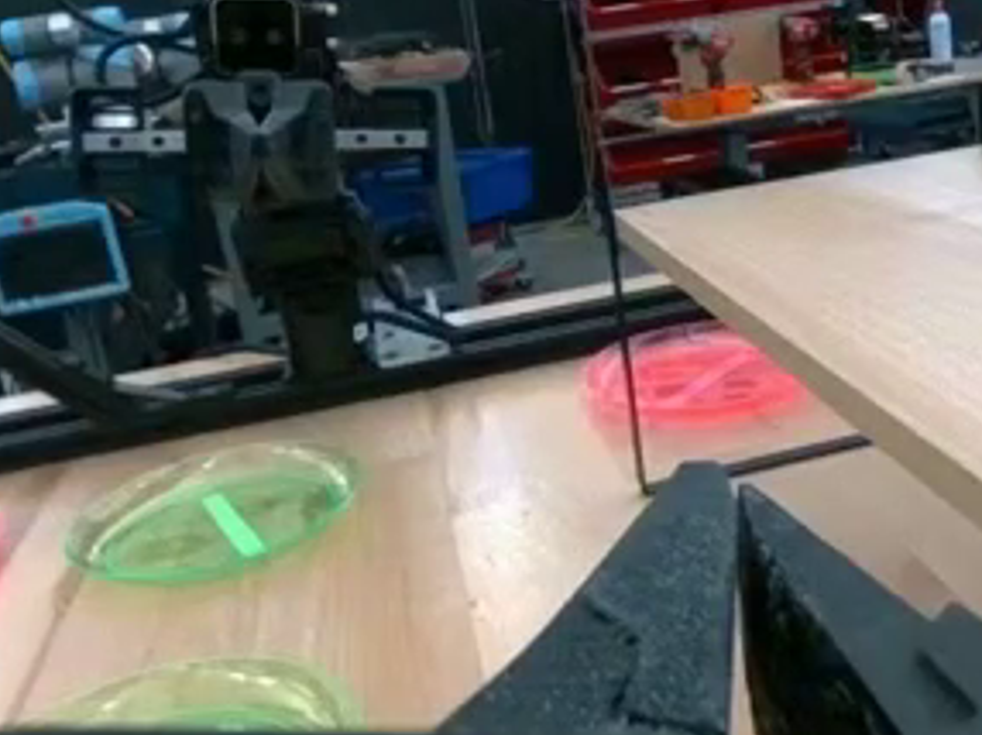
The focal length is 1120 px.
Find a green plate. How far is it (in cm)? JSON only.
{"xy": [207, 516], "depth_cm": 59.8}
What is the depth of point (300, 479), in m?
0.625
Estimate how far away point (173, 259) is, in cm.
273.3
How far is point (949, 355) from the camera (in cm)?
28.5
